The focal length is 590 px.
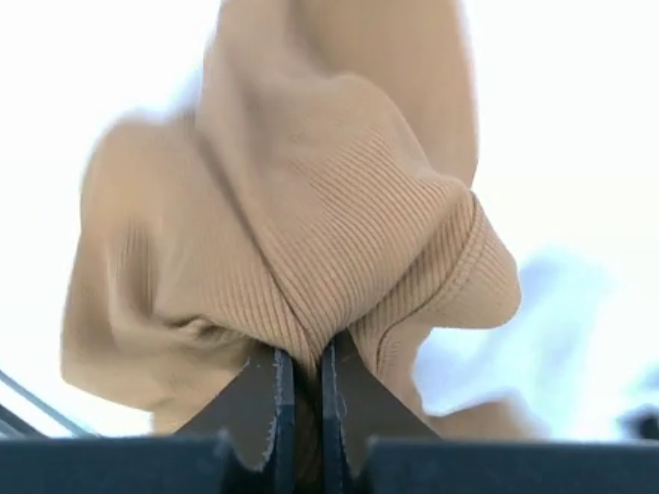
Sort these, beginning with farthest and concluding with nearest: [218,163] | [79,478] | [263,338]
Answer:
1. [218,163]
2. [263,338]
3. [79,478]

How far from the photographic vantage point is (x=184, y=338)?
5.42 inches

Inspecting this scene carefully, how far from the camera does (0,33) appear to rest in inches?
12.59

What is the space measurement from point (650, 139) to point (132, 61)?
11.72 inches

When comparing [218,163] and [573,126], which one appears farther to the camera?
[573,126]

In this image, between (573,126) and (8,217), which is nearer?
(8,217)

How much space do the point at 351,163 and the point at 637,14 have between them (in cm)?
28.8

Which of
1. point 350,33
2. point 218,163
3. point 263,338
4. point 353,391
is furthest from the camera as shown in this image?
point 350,33

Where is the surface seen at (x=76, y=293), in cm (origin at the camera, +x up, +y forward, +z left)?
(-1.4, 16.8, 7.4)

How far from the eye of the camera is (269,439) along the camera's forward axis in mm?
77

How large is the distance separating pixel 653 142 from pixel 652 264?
0.07 m

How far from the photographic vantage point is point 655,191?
338 mm

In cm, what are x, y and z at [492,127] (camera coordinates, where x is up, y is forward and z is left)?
(6.7, 33.4, -9.2)

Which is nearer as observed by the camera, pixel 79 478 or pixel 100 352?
pixel 79 478

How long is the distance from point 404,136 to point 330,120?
2.1cm

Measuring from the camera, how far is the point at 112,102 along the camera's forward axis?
12.63 inches

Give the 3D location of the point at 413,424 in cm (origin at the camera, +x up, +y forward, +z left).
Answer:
(-2.5, 8.3, -1.2)

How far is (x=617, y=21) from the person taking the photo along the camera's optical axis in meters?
0.34

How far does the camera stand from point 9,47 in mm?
320

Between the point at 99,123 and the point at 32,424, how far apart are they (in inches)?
6.58

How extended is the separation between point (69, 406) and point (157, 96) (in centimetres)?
17.5

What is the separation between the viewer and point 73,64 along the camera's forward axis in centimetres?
32.1

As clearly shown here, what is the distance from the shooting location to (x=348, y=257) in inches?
5.00
